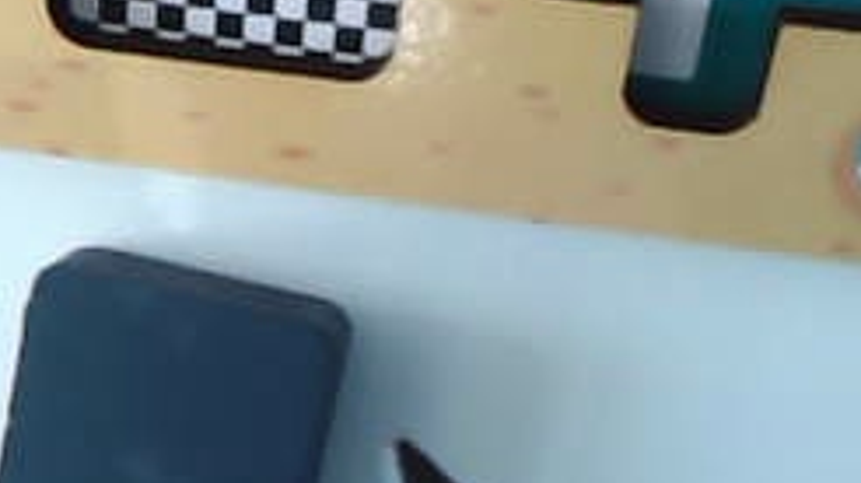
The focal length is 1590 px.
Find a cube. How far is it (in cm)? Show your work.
Pixel: (169, 428)
Edge pixels: (11, 395), (321, 468)
Apparent size = √((321 − 11)² + (468 − 395)²) = 318 px
Actual size ≈ 3.2 cm
Distance from the camera = focal length × actual size / apparent size = 1590 × 3.2 / 318 = 16.0 cm
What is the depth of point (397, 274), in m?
0.163
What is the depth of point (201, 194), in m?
0.164
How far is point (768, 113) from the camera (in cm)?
14.4
